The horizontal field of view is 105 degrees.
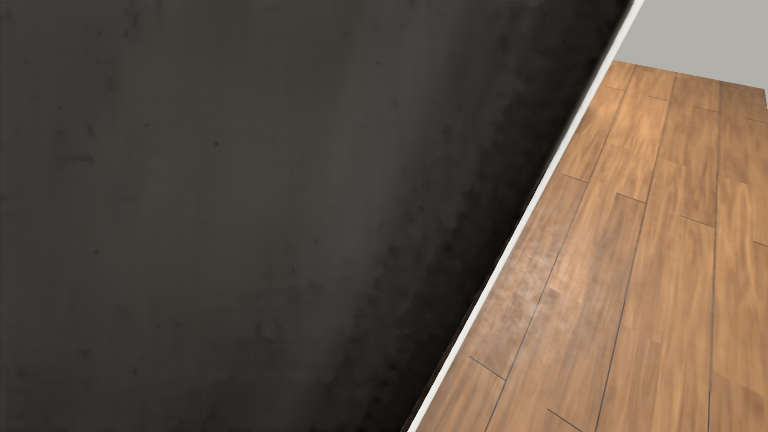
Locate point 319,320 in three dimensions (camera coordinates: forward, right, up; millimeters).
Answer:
(95, -21, -34)

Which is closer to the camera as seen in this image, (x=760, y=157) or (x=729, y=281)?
(x=729, y=281)

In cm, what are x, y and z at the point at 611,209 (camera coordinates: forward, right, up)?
(150.4, 116.3, 3.3)

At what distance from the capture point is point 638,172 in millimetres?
1668

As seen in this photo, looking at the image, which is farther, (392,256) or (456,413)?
(456,413)

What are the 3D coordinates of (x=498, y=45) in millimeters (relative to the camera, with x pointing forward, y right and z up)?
(120, 47, 70)

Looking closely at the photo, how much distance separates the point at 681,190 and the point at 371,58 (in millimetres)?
2193

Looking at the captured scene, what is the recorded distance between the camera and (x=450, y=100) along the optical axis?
0.104 m

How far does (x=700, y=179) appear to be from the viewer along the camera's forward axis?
161.4cm

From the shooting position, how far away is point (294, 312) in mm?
80

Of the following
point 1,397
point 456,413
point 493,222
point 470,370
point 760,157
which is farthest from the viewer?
point 760,157

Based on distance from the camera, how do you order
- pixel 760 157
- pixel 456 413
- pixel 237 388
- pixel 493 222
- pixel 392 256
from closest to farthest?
pixel 237 388
pixel 392 256
pixel 493 222
pixel 456 413
pixel 760 157

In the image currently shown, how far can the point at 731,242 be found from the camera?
53.21 inches

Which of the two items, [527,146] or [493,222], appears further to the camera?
[493,222]

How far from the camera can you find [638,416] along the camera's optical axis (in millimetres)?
950

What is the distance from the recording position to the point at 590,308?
118.2 cm

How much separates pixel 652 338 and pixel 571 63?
4.081 ft

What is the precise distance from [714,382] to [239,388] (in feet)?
5.175

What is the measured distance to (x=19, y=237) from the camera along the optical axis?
29 mm

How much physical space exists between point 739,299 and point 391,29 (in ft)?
6.074

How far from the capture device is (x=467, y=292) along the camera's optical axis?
666 mm

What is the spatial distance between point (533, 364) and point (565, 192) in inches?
37.74

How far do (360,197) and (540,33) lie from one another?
16.4 cm
